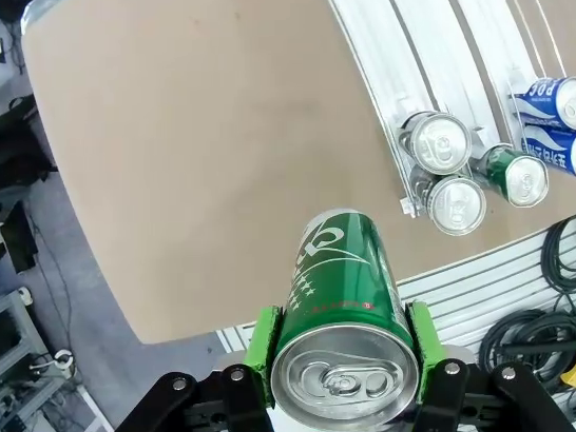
Find the distance between the rack at (391,47) and the camera.
Answer:
421 mm
Camera-wise, the spot at (25,371) or the can at (344,301), which is closer?
Answer:
the can at (344,301)
How far away does the spot at (434,50) sit from the point where this was shot?
Answer:
413 mm
At what distance from the camera does the spot at (553,89) appear?
Answer:
293 mm
Give me the range from the camera to the spot at (21,167).
Answer:
1460 mm
nearer the camera? the spot at (83,60) or the spot at (530,64)
Answer:
the spot at (530,64)
Let me know the depth of the spot at (538,8).
Answer:
373 mm
